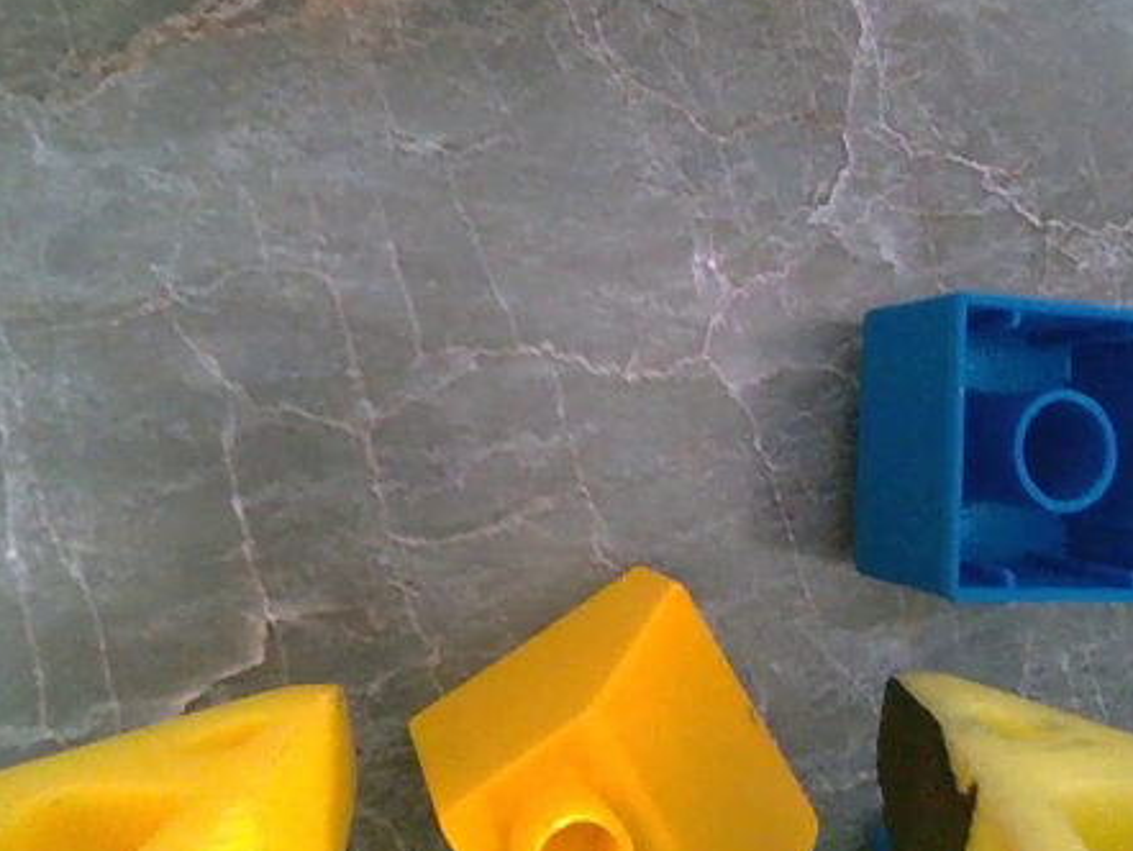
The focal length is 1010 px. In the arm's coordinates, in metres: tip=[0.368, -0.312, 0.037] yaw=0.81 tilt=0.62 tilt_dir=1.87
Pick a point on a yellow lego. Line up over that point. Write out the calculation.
Yellow lego: pixel (616, 793)
Spot straight below the gripper: (610, 731)
Error right in the image ≈ -0.001 m
Error up in the image ≈ -0.003 m
Image right, in the arm's axes = (cos(yaw), sin(yaw)) = (cos(0.81), sin(0.81)) = (0.689, 0.724)
Image up, in the arm's axes = (-sin(yaw), cos(yaw)) = (-0.724, 0.689)
Move = error right × image right + error up × image up = -0.001 × (0.689, 0.724) + (-0.003) × (-0.724, 0.689) = (0.001, -0.003) m
Target = tip + move = (0.368, -0.312) + (0.001, -0.003) = (0.369, -0.315) m
Length of the move = √(0.001² + (-0.003)²) = 0.003 m
Lined up before moving (within 0.02 m)? 0.003 < 0.02, so yes
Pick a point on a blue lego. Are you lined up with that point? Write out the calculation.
Blue lego: pixel (1034, 452)
Spot straight below the gripper: (610, 731)
Error right in the image ≈ 0.052 m
Error up in the image ≈ 0.025 m
Image right, in the arm's axes = (cos(yaw), sin(yaw)) = (cos(0.81), sin(0.81)) = (0.689, 0.724)
Image up, in the arm's axes = (-sin(yaw), cos(yaw)) = (-0.724, 0.689)
Move = error right × image right + error up × image up = 0.052 × (0.689, 0.724) + 0.025 × (-0.724, 0.689) = (0.018, 0.055) m
Target = tip + move = (0.368, -0.312) + (0.018, 0.055) = (0.386, -0.257) m
Length of the move = √(0.018² + 0.055²) = 0.058 m
Lined up (within 0.02 m)? 0.058 ≥ 0.02, so no
